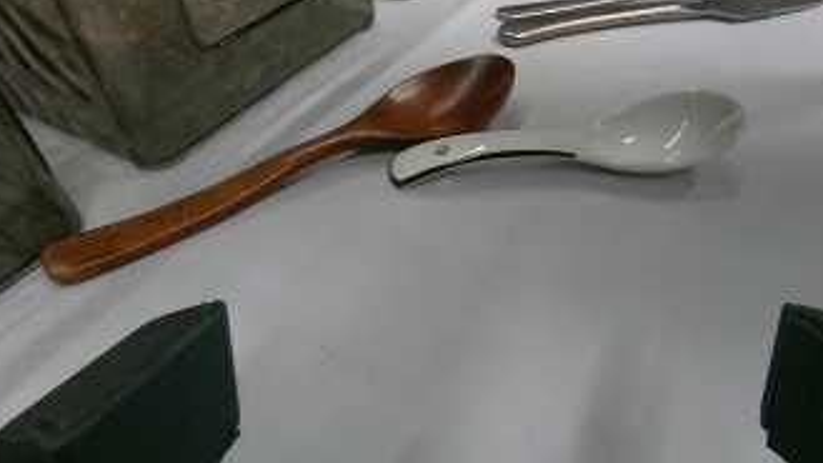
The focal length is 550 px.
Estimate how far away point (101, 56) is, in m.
0.169
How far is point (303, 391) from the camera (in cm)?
14.7
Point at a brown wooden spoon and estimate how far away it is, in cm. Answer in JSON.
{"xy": [444, 103], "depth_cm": 21.5}
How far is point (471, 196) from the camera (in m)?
0.200
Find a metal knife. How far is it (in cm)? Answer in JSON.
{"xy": [521, 31], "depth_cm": 27.5}
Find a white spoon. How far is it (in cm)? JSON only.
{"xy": [676, 128], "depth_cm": 20.9}
